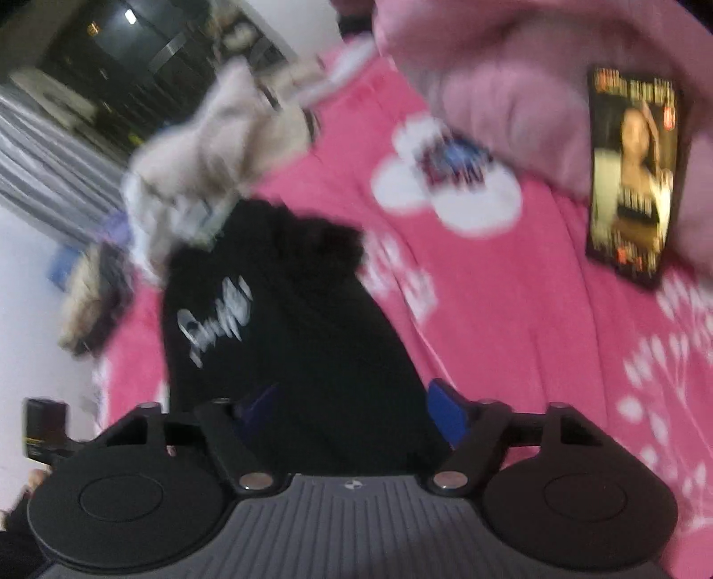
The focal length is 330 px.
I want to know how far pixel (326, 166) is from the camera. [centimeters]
I'd say 46.0 cm.
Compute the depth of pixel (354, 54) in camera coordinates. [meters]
0.589 m.
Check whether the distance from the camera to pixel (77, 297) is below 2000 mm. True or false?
true
